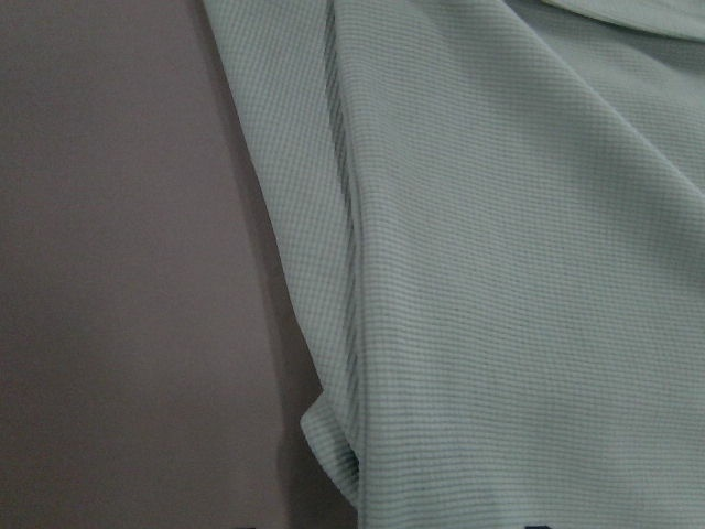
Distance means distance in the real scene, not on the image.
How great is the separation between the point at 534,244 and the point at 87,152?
0.152 metres

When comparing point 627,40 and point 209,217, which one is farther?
point 627,40

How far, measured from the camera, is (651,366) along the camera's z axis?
18.2 centimetres

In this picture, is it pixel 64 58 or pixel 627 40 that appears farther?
pixel 627 40

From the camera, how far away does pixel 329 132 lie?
0.173m

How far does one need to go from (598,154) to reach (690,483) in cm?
12.1

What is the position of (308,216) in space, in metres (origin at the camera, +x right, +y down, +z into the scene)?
(-0.014, -0.016, 0.165)

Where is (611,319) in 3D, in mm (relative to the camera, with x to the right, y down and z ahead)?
(92, 18, 183)

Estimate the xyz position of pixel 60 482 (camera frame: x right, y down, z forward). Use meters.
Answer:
(-0.083, 0.061, 0.145)

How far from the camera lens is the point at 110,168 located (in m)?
0.161

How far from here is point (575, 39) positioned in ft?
0.665

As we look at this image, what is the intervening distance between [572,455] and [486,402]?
36 mm

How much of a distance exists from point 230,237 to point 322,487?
0.274ft

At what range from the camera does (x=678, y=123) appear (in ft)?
0.665

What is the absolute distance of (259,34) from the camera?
173 mm

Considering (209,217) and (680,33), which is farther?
(680,33)

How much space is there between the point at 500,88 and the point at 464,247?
62 mm

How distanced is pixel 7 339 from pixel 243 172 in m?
0.085

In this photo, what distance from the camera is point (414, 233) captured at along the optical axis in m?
0.171

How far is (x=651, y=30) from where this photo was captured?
207 mm

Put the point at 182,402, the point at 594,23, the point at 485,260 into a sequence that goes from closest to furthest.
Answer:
the point at 182,402 < the point at 485,260 < the point at 594,23

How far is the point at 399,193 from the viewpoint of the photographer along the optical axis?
6.74 inches

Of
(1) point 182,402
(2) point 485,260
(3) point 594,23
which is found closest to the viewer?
(1) point 182,402
